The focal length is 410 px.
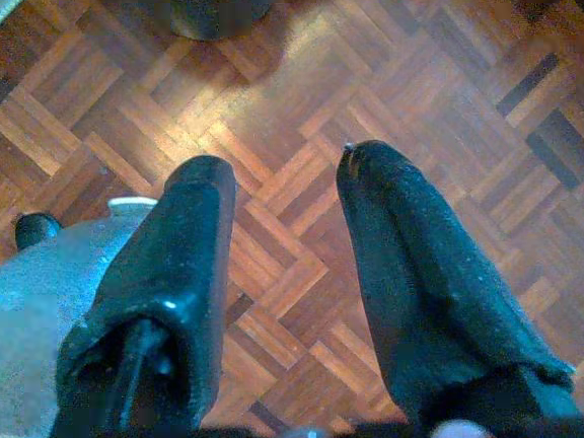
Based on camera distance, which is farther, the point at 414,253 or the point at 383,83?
the point at 383,83

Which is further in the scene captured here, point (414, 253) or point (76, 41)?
point (76, 41)

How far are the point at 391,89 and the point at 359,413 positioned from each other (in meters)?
0.553

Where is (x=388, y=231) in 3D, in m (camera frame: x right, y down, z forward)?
(0.016, 0.002, 0.069)

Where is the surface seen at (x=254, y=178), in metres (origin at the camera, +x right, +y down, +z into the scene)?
(-0.061, -0.065, 0.658)

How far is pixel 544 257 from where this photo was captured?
71.8cm

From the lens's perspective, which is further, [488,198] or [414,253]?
[488,198]

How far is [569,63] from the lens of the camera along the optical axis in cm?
66.5

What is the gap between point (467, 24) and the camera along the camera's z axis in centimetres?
64.6

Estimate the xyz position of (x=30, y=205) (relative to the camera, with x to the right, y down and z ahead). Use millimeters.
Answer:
(-418, -22, 641)

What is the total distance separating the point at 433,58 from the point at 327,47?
17.1 cm

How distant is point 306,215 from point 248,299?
171 mm

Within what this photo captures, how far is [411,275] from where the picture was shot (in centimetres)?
6.2

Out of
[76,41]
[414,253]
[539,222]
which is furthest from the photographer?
[539,222]

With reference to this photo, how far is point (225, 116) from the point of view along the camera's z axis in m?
0.640

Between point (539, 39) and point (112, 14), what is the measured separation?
0.675 m

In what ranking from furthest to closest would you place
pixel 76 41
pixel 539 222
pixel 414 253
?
pixel 539 222 → pixel 76 41 → pixel 414 253

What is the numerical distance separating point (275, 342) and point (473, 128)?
0.485 meters

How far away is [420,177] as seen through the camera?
7.5 cm

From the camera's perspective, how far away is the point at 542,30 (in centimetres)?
65.5

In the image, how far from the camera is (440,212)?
0.214 feet

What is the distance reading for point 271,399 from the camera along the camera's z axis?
2.343 feet

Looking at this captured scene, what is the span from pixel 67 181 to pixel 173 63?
9.95 inches
